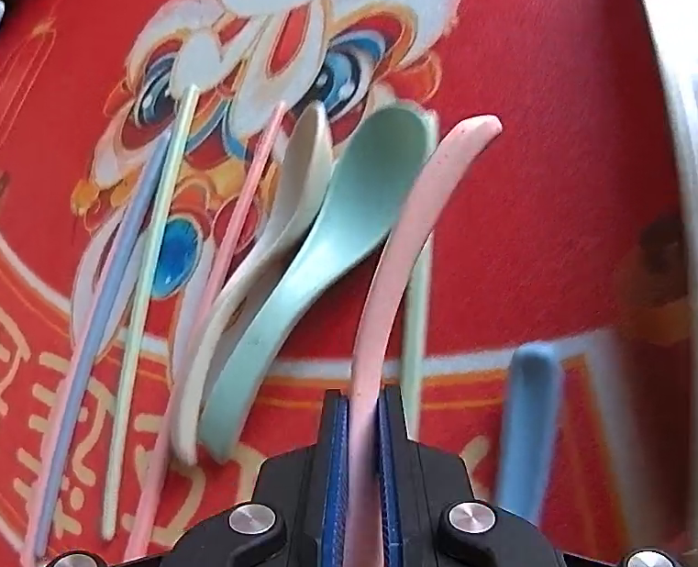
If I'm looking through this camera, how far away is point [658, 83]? About 18 centimeters.
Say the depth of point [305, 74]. About 25 centimeters.
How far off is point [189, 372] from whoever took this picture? About 20 centimeters.
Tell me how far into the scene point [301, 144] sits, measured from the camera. About 21 centimeters.
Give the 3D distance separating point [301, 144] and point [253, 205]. About 4 centimeters.
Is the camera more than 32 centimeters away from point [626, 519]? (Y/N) N.
